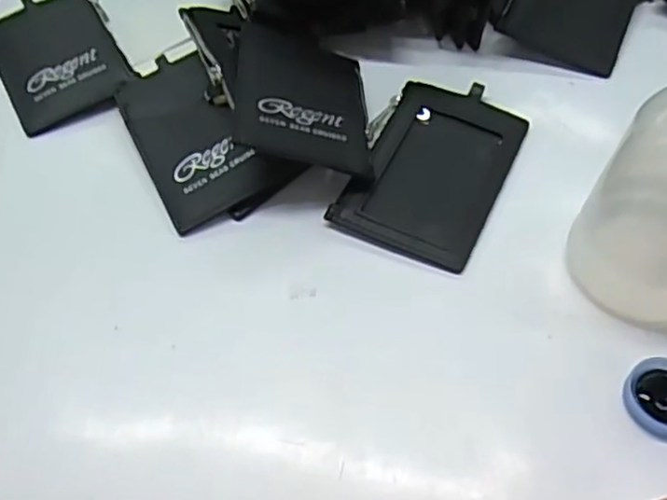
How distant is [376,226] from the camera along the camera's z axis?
321 millimetres

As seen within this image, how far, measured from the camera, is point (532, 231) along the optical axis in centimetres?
32.2

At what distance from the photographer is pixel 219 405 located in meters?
0.279

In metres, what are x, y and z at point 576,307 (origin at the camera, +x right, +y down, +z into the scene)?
(0.112, 0.026, 0.295)

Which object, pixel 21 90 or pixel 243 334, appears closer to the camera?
pixel 243 334

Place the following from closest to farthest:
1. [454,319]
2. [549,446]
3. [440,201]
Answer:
[549,446], [454,319], [440,201]

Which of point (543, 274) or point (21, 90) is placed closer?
point (543, 274)

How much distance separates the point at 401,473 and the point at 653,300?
0.133 metres

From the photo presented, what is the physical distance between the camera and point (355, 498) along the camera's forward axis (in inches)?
10.07

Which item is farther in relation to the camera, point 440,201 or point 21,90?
point 21,90

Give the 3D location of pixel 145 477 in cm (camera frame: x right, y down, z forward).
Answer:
(-7.7, 9.3, 26.2)

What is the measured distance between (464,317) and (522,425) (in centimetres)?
5.4

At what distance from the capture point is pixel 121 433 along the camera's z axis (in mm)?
275

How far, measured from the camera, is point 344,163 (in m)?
0.323

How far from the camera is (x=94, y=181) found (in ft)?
1.164

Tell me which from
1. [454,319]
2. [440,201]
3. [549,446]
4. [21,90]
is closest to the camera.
[549,446]

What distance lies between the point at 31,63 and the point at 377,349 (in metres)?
0.285

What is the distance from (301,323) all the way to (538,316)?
0.109m

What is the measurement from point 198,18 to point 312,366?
21.9cm

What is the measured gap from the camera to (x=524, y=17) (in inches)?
15.32

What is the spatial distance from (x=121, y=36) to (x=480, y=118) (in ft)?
0.791

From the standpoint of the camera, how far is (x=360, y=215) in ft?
1.062

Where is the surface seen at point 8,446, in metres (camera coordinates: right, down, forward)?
(-0.139, 0.084, 0.275)
